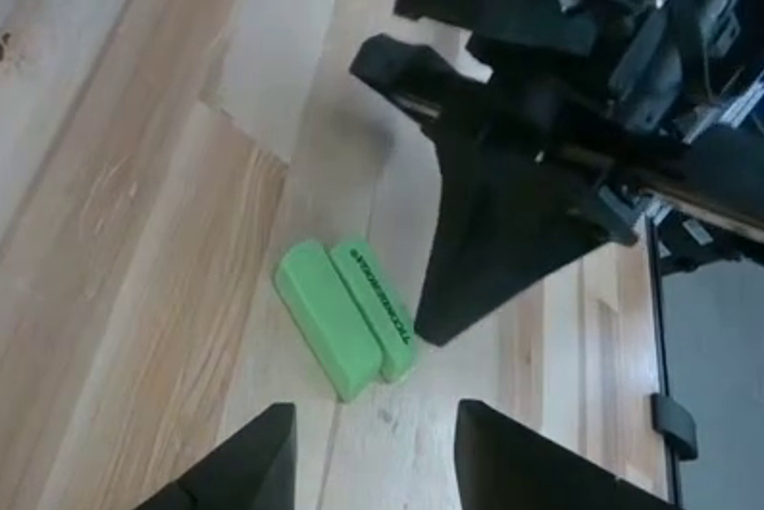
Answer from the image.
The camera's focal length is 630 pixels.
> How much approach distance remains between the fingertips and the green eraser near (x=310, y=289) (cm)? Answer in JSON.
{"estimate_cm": 11.8}
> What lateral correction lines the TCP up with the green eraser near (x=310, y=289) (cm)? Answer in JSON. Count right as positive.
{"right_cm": -1.6}
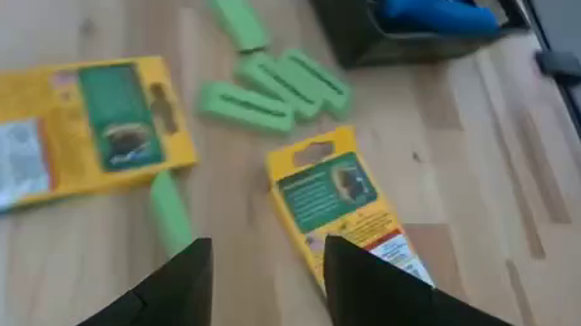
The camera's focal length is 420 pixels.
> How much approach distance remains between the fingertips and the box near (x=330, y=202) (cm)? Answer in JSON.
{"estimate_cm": 13.2}
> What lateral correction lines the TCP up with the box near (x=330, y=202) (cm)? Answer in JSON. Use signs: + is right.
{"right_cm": 4.6}
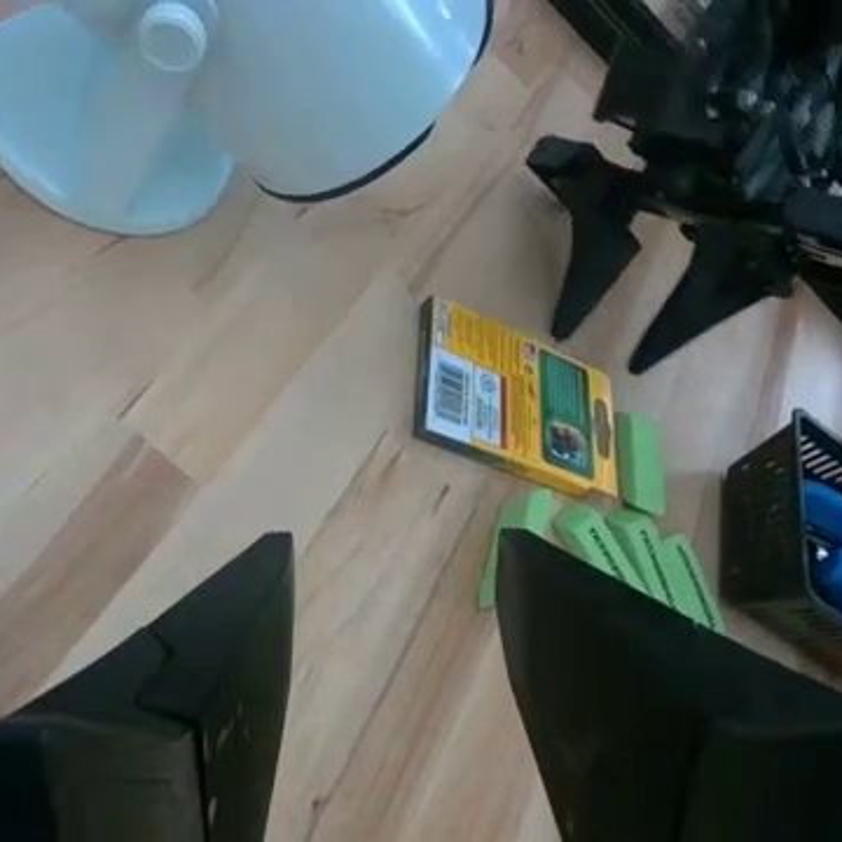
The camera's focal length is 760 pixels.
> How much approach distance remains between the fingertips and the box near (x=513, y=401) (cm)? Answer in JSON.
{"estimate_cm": 24.5}
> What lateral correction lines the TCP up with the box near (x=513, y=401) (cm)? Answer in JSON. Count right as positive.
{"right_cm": 7.3}
